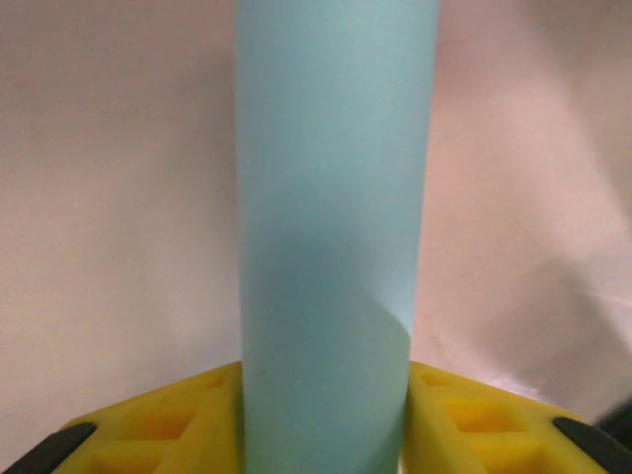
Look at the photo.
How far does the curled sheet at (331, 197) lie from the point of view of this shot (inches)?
Roughly 2.4 in.
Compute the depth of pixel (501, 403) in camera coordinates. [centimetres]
Roughly 7.0 cm from the viewpoint.
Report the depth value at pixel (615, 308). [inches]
10.8 in or so.
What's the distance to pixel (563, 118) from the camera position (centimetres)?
22.2 cm or so.
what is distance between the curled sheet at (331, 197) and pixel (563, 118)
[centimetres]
roughly 22.2 cm
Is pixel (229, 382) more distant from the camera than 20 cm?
No.
